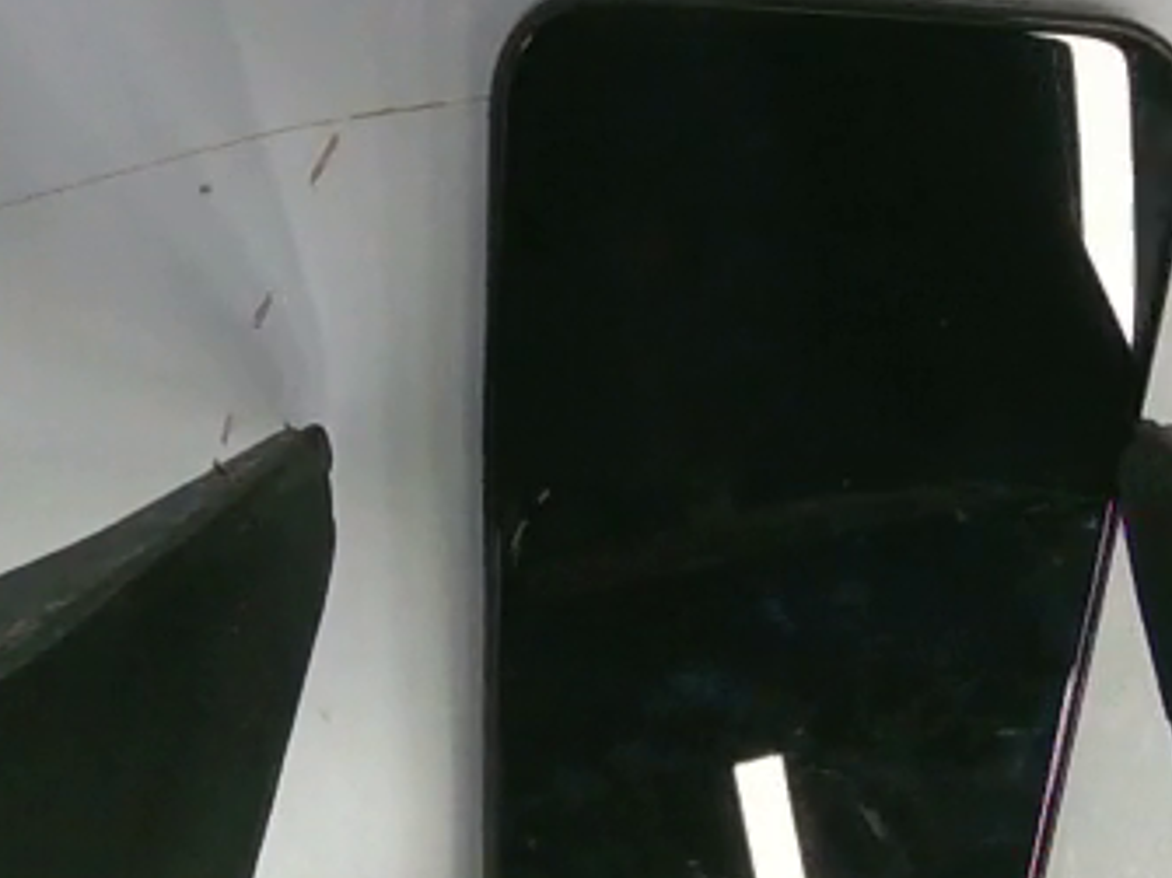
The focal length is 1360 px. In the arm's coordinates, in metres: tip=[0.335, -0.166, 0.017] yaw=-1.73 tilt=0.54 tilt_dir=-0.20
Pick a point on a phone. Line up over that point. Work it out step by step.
Phone: at (837, 243)
Spot straight below the gripper: (714, 442)
Offset right in the picture ~ 0.013 m
Offset up in the picture ~ 0.023 m
Picture right, in the arm's axes = (cos(yaw), sin(yaw)) = (cos(-1.73), sin(-1.73)) = (-0.159, -0.987)
Picture up, in the arm's axes = (-sin(yaw), cos(yaw)) = (0.987, -0.159)
Move = offset right * picture right + offset up * picture up = 0.013 * (-0.159, -0.987) + 0.023 * (0.987, -0.159) = (0.021, -0.016) m
New position = tip + move = (0.335, -0.166) + (0.021, -0.016) = (0.356, -0.182) m
Length of the move = sqrt(0.021**2 + (-0.016)**2) = 0.026 m
Lined up already (within 0.02 m)? 0.026 >= 0.02, so no
